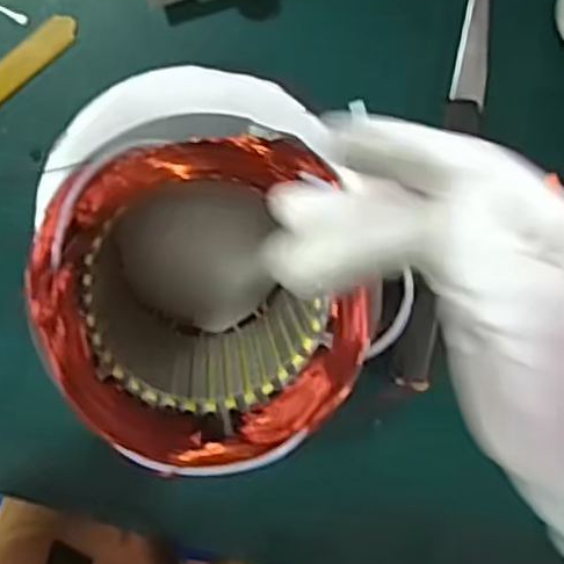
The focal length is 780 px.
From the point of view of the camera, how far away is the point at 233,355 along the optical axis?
482 millimetres

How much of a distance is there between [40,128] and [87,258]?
173 mm

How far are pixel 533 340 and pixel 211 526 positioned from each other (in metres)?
0.432

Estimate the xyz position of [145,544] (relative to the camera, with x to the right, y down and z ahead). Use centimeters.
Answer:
(-10.9, 20.2, 63.5)

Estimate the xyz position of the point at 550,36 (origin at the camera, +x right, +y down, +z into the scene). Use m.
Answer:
(0.164, -0.152, 0.481)

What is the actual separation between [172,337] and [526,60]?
275 mm

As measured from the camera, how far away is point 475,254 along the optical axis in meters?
0.235

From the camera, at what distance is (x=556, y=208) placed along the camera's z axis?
24.5 centimetres

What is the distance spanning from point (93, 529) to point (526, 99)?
433 millimetres

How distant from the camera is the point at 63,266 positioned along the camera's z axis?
0.319 meters

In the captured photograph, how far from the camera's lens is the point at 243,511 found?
606 mm

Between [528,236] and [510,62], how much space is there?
28.0 cm

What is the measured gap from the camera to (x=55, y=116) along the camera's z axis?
47.6 cm

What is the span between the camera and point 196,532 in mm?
614

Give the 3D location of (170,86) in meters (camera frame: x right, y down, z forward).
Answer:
(-0.069, -0.120, 0.461)

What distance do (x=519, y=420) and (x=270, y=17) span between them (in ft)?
1.023

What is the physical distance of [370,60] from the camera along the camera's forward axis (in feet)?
1.578

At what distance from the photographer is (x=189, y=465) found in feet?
1.119
